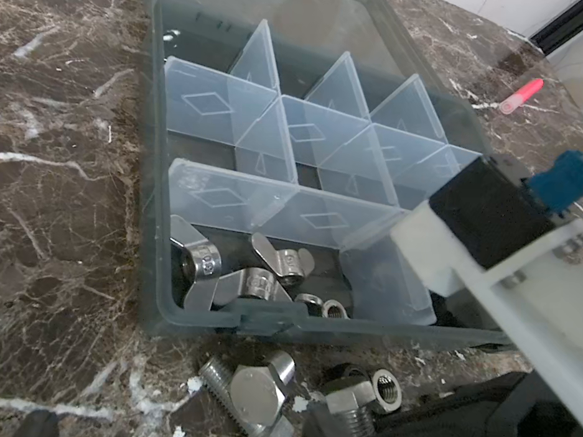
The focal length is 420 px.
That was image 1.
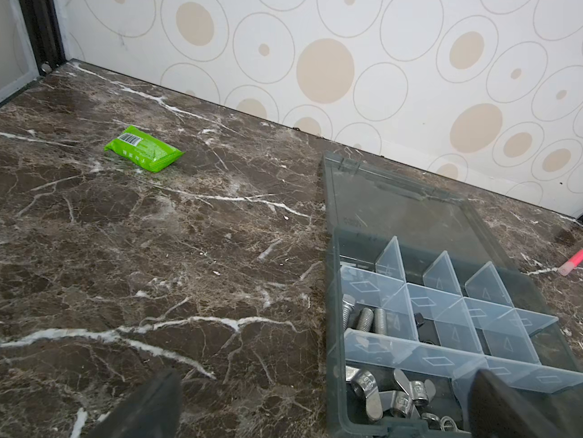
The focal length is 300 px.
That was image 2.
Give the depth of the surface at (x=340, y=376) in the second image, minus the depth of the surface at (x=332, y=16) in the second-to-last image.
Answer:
-22.5 centimetres
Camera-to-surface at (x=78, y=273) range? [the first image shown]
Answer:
19.6 centimetres
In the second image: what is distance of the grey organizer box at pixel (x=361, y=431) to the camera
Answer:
22.2 centimetres
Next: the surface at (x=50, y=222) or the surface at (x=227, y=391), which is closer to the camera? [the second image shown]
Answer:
The surface at (x=227, y=391)
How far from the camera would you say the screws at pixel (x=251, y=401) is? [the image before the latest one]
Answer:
19.5 centimetres
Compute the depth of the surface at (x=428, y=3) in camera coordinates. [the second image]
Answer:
46.2 centimetres
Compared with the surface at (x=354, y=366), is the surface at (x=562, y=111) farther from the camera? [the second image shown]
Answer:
Yes
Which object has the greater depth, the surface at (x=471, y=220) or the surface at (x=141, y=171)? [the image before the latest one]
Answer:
The surface at (x=141, y=171)
